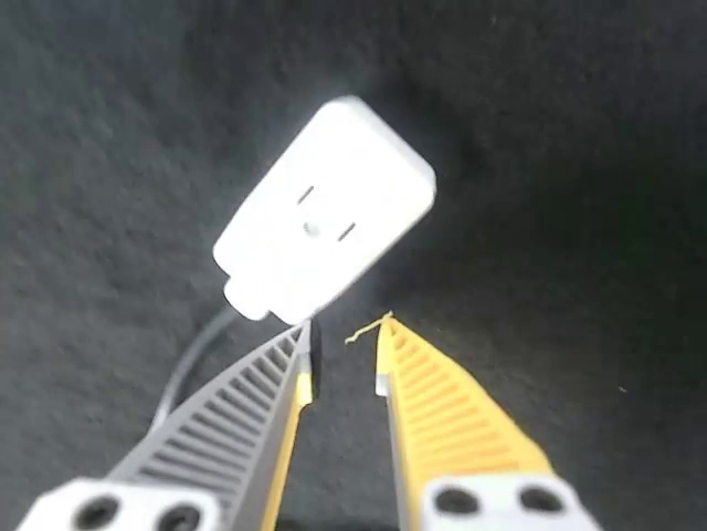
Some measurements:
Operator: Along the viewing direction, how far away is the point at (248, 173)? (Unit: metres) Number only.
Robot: 0.134
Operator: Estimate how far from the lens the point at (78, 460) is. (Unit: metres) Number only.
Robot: 0.174
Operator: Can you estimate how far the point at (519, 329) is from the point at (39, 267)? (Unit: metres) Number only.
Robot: 0.141
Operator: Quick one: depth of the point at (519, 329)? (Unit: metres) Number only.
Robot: 0.135
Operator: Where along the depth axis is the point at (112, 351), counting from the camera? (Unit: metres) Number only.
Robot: 0.157
